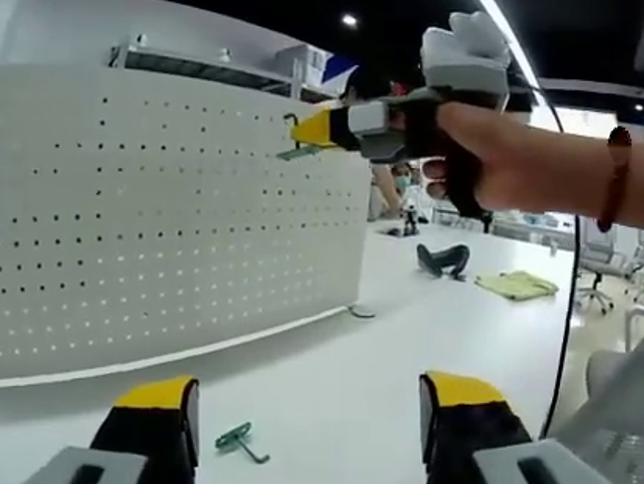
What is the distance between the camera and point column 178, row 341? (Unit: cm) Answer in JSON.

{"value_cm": 40.7}

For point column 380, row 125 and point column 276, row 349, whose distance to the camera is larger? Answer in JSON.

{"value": "point column 276, row 349"}

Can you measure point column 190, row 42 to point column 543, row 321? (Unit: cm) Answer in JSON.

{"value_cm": 316.0}

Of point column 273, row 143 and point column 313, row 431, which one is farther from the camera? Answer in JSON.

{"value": "point column 273, row 143"}

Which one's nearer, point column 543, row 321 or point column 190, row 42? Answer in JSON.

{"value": "point column 543, row 321"}

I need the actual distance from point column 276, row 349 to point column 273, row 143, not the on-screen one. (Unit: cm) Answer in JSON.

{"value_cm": 30.4}

